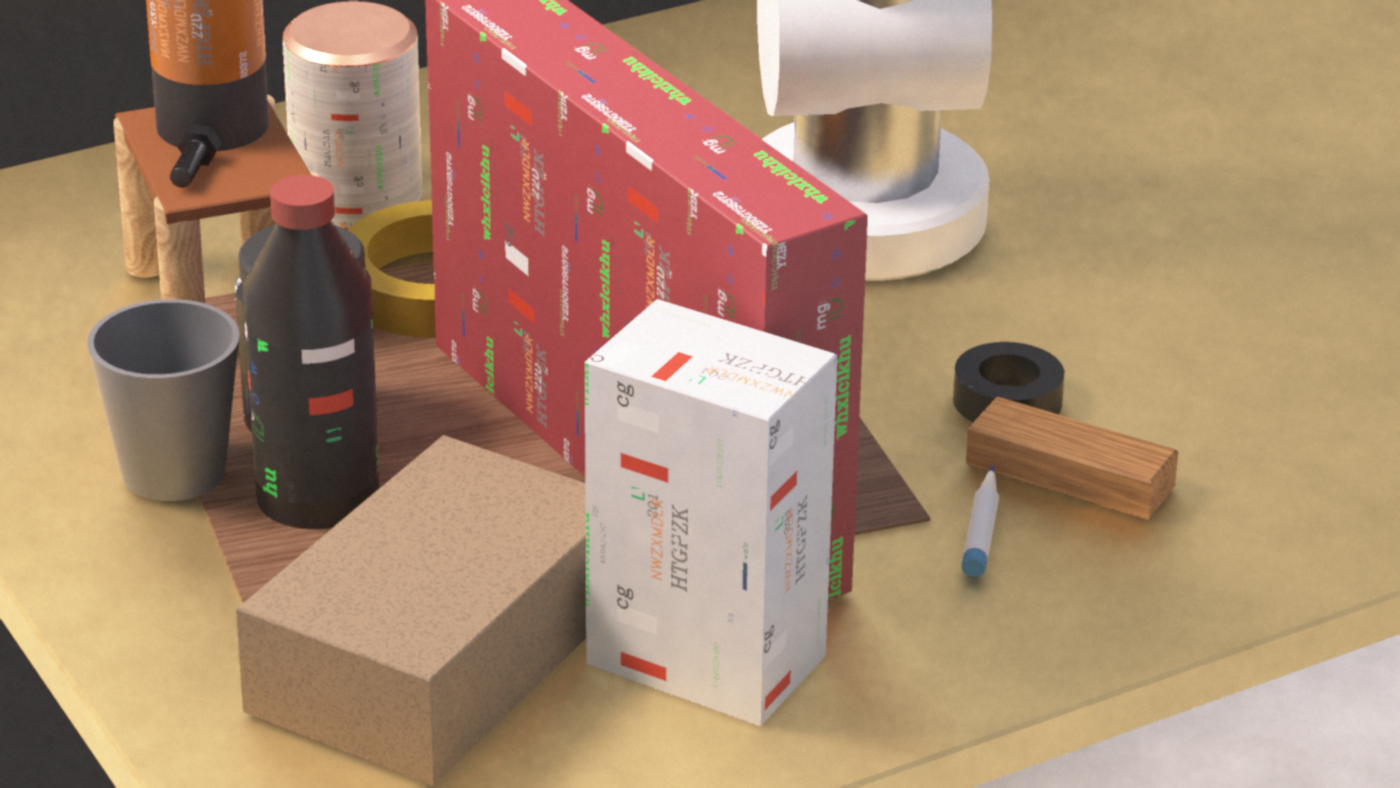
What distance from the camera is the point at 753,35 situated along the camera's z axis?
2.260 meters

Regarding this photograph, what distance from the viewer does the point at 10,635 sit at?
2.430m

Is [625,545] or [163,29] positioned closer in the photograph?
[625,545]

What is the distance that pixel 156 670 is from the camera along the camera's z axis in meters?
1.700

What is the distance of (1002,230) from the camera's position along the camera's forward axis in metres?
2.059

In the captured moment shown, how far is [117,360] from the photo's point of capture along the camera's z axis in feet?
5.971

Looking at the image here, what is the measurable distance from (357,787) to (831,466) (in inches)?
10.14

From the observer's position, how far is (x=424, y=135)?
214.5cm

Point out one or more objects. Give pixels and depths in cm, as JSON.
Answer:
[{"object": "can", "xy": [356, 104], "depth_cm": 200.3}, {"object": "cup", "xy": [167, 394], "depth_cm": 177.1}]

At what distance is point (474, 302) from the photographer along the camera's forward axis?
1.886 metres

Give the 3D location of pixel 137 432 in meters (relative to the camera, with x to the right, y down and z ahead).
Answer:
(-0.276, 0.019, 1.789)

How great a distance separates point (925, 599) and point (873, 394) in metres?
0.185

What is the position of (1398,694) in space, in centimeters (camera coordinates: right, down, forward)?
(57.0, 24.5, 297.8)

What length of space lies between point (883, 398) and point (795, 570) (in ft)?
0.889

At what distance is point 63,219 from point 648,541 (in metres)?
0.552

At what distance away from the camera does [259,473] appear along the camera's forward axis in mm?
1796

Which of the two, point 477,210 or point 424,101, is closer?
point 477,210
